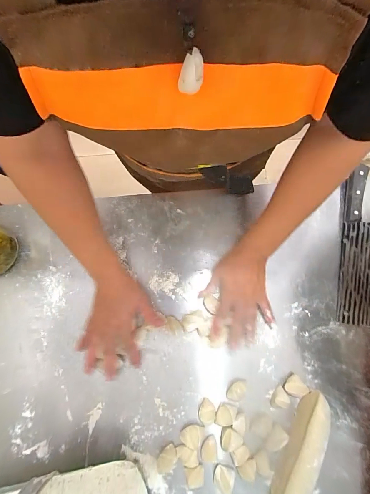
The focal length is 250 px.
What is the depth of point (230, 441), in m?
0.383
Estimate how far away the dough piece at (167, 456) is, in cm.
39.1
